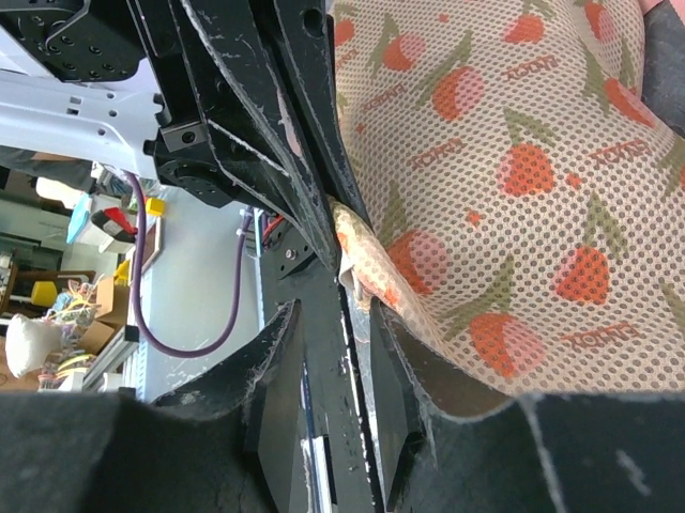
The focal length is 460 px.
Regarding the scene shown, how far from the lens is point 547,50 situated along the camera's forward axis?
0.191 m

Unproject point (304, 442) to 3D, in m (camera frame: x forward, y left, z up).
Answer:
(0.386, 0.032, -0.156)

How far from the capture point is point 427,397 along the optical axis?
2.88 inches

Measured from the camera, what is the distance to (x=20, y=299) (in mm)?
4613

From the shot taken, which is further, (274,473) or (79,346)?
(79,346)

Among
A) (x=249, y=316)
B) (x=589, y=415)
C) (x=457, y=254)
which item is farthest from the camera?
(x=249, y=316)

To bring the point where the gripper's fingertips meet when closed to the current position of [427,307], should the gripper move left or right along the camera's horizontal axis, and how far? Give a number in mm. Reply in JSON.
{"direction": "right", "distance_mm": 31}

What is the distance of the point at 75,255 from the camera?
5085 mm

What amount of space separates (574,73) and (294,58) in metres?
0.114

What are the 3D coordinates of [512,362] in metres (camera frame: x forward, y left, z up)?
(0.139, -0.051, -0.032)

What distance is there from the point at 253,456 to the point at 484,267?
116 millimetres

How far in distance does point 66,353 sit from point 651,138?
3288 millimetres

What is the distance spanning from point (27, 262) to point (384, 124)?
583.5cm

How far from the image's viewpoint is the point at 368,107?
20.7 centimetres

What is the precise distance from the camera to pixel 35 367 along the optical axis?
8.946 ft

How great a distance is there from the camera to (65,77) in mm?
271

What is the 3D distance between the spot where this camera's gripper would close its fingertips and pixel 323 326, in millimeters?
260

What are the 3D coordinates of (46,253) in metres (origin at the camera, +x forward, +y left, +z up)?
(5.037, 3.251, 0.029)

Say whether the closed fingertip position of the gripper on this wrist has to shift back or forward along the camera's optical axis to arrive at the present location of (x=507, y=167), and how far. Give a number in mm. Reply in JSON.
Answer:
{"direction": "forward", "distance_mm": 20}

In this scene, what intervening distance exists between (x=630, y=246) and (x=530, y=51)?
0.297 feet

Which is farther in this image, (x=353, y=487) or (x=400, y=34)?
(x=353, y=487)

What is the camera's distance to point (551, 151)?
169 millimetres

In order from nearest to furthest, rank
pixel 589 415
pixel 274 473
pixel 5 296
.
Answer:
pixel 589 415 → pixel 274 473 → pixel 5 296

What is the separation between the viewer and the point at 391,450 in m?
0.088

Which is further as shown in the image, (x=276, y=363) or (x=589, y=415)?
(x=276, y=363)

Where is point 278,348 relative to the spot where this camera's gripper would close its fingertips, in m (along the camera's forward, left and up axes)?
(-0.049, 0.012, -0.003)

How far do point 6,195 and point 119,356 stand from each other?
5.091 m
